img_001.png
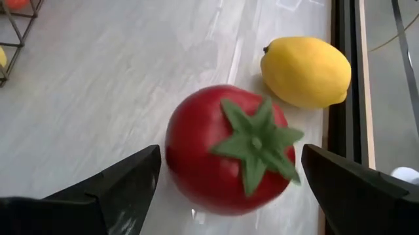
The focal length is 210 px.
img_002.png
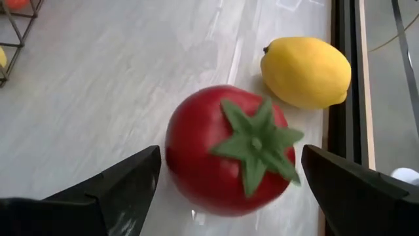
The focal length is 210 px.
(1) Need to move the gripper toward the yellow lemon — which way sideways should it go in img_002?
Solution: right
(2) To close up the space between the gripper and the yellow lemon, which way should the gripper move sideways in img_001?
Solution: right
